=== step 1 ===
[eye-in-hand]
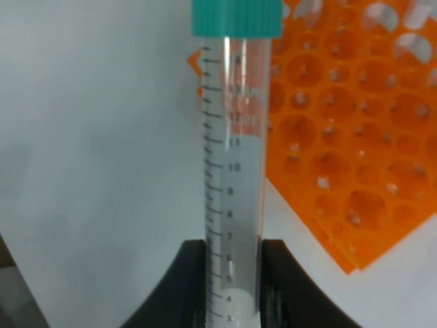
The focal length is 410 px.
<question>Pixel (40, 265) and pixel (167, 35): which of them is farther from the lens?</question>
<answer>I think pixel (167, 35).</answer>
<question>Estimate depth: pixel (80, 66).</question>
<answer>It's roughly 16.1 in from the lens.</answer>
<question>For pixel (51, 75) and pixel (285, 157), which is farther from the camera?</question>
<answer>It's pixel (51, 75).</answer>
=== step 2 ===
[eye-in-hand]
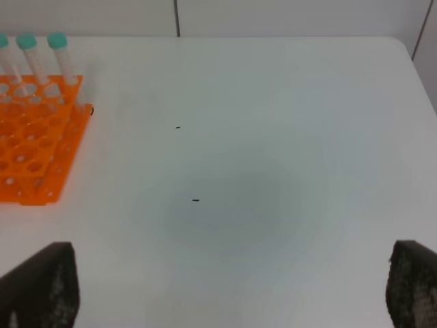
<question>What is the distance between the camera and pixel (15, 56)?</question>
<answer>Approximately 26.6 in.</answer>
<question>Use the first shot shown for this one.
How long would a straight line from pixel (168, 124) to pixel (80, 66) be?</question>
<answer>Somewhere around 4.3 in.</answer>
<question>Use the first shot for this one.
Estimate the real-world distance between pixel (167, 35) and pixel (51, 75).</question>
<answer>Roughly 4.7 in.</answer>
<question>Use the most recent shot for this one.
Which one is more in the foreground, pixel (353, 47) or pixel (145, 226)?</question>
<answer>Pixel (145, 226) is the nearer one.</answer>
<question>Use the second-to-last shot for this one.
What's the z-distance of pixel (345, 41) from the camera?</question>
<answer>The camera is 14.0 in from pixel (345, 41).</answer>
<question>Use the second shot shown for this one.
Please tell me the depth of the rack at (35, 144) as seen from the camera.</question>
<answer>I'd say 18.3 in.</answer>
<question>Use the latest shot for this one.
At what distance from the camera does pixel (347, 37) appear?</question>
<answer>Approximately 27.5 in.</answer>
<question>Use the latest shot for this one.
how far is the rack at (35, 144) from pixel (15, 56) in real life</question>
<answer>11.4 in</answer>
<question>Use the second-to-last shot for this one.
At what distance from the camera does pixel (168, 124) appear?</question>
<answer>Depth: 15.0 in.</answer>
